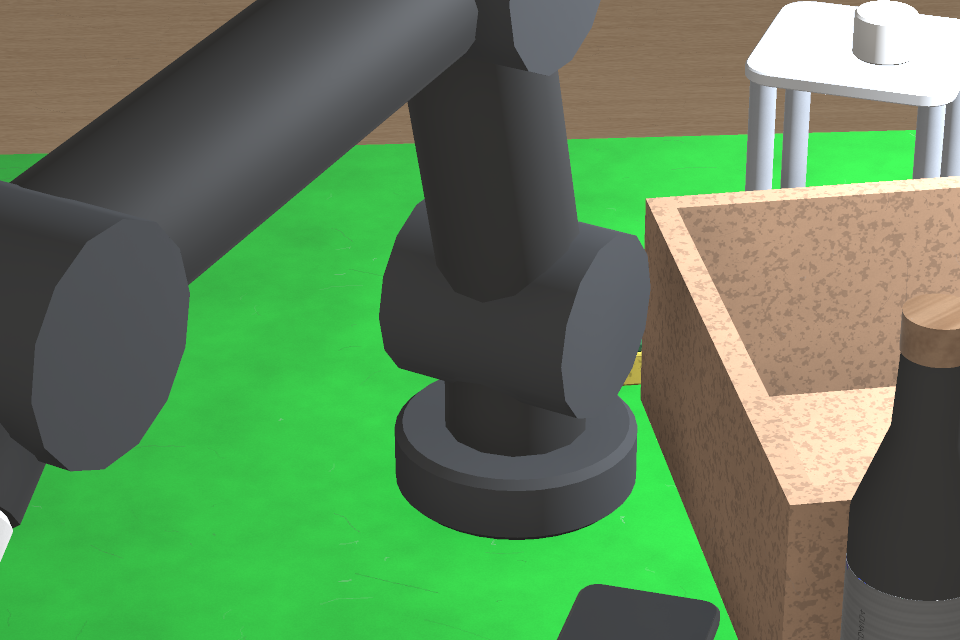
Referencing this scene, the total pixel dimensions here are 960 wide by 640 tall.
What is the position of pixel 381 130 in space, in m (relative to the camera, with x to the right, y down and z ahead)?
(-0.126, -0.243, 3.485)

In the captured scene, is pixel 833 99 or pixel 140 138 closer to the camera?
pixel 140 138

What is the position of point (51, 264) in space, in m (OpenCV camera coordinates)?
(-0.148, -0.019, 0.939)

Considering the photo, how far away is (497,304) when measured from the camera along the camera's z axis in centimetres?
130.0

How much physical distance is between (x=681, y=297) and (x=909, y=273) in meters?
0.163

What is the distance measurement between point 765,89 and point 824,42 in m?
0.057

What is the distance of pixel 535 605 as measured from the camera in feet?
4.250

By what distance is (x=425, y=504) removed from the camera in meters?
1.355

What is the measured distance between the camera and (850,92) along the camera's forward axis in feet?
5.000

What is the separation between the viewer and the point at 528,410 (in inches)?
52.61

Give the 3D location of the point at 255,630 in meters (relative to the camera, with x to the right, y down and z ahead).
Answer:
(-0.105, 0.146, 1.278)

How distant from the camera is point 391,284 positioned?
132.6 cm

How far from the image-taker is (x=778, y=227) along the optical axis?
1.414 meters

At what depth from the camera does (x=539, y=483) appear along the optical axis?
132.9cm

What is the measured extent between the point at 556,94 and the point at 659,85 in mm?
2372

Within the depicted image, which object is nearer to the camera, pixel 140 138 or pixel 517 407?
pixel 140 138

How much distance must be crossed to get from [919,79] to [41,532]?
552 mm

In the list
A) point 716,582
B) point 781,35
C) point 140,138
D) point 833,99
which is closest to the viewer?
point 140,138

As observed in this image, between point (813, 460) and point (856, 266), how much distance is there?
0.353 ft

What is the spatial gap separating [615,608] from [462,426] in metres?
0.133

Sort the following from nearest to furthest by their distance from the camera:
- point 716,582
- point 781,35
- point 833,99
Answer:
point 716,582 → point 781,35 → point 833,99

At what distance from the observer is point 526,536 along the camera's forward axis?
4.396 ft
